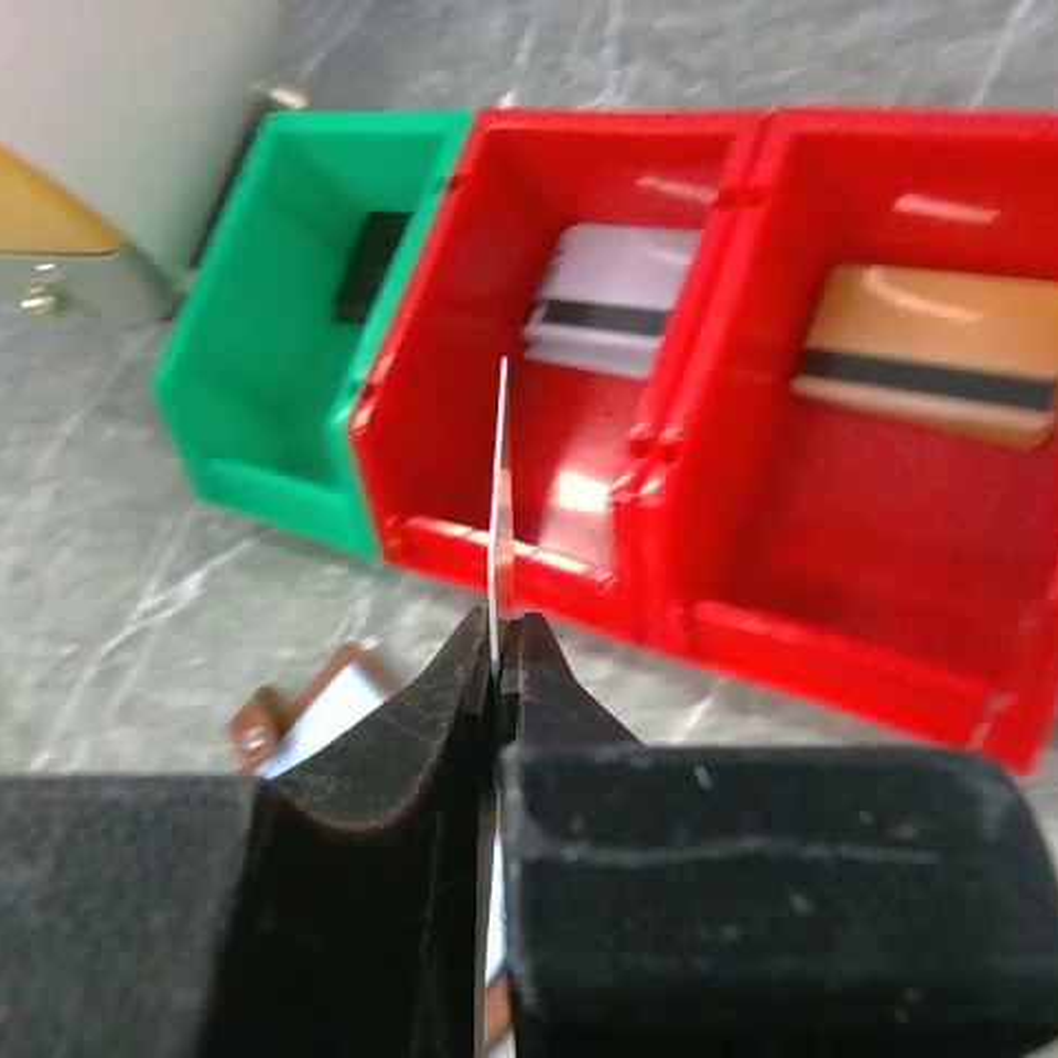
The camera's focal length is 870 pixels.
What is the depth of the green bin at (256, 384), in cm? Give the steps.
Real size ≈ 18.2 cm
Edges: (254, 516), (341, 113)
Size in pixels = √((341 − 254)² + (516 − 113)²) = 412 px
Distance from the camera = focal length × real size / size in pixels = 870 × 18.2 / 412 = 38.4 cm
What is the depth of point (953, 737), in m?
0.25
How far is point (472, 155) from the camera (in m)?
0.33
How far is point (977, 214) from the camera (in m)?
0.28
